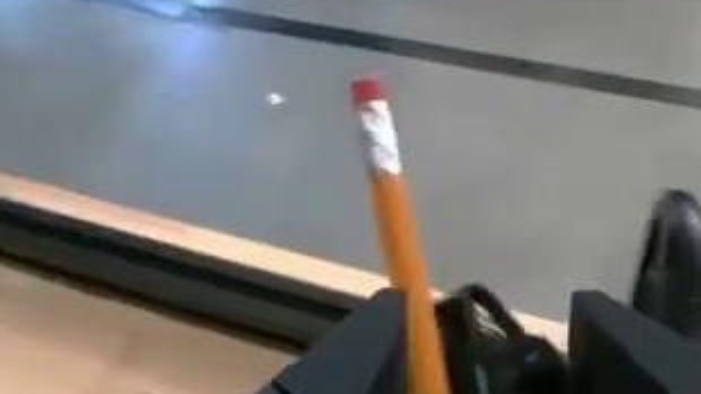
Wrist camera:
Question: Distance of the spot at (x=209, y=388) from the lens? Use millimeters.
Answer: 272 millimeters

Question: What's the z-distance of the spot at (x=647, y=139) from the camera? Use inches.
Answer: 64.8 inches

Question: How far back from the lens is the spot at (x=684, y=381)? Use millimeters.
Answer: 72 millimeters

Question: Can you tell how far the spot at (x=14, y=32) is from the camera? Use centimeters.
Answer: 224.4 centimeters

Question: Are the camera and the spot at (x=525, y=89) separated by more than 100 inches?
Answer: no

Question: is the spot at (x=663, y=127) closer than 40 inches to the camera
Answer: no

